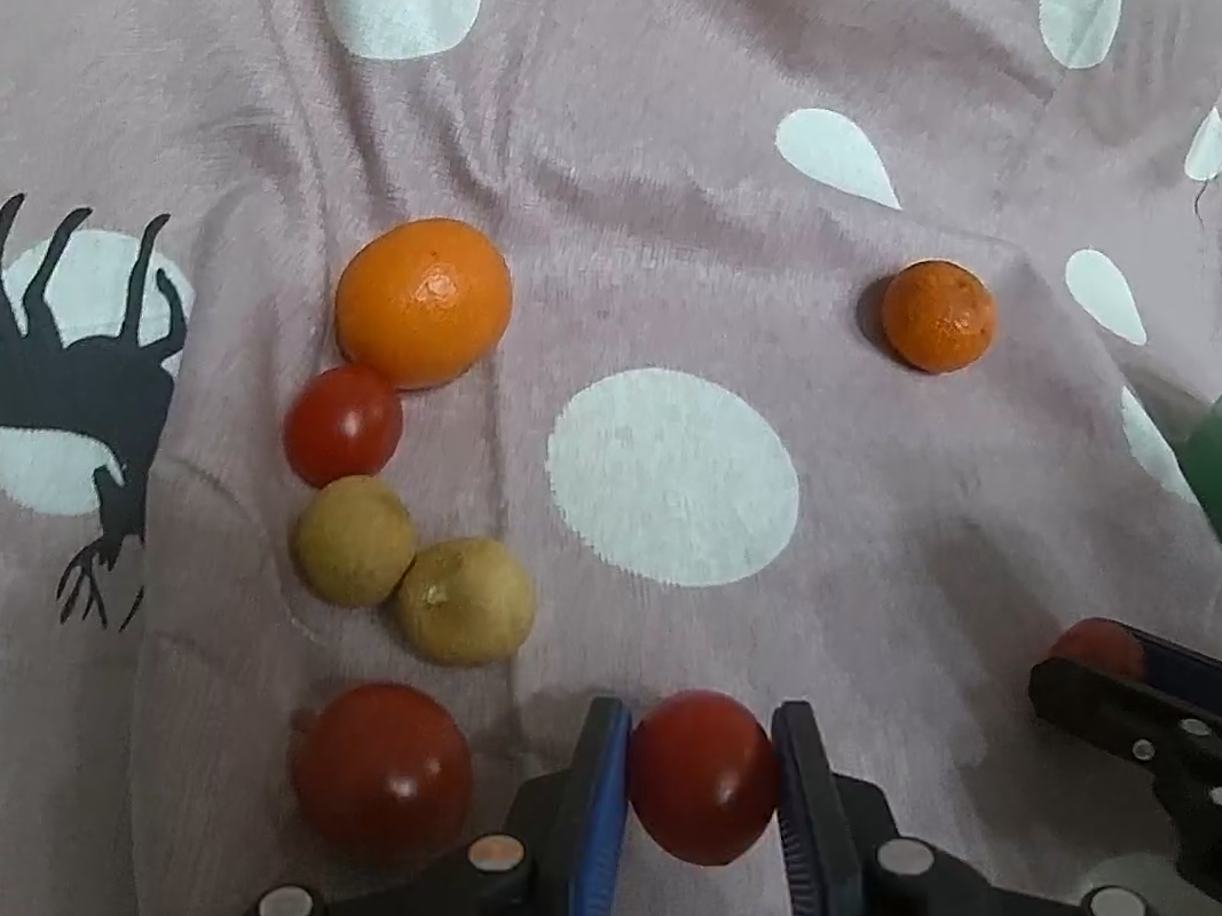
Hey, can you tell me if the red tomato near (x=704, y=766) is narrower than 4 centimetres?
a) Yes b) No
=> a
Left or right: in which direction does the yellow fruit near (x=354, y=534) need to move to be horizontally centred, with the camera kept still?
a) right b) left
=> a
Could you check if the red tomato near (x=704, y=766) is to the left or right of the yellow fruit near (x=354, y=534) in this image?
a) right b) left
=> a
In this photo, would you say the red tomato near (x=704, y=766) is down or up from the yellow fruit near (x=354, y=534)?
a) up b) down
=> b
